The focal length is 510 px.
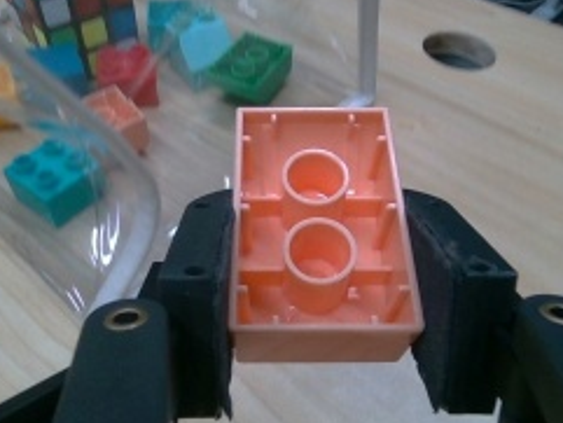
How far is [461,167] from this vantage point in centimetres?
27.0

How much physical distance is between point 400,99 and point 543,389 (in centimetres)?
26.5

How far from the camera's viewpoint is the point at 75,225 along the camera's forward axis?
230 mm

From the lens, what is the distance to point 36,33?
0.273 m

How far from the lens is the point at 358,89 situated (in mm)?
293

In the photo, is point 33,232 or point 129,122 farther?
point 129,122

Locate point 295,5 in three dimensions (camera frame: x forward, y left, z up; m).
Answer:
(0.375, -0.010, 0.154)

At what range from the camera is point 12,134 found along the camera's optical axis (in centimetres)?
26.6

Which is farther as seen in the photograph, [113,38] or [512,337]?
[113,38]

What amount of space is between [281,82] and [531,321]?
0.825 ft

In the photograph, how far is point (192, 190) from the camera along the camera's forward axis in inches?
9.74

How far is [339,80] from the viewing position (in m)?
0.315

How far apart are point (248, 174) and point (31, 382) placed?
13.1cm

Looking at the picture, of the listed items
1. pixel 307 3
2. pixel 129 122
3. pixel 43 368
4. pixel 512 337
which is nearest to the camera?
pixel 512 337

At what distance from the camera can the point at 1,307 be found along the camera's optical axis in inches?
7.90

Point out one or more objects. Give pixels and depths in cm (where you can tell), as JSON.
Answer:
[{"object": "orange brick", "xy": [321, 234], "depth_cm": 9.2}, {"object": "clear bag", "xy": [117, 223]}]

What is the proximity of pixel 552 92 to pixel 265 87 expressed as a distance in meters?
0.185

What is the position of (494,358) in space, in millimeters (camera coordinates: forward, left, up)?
(73, -30, -21)
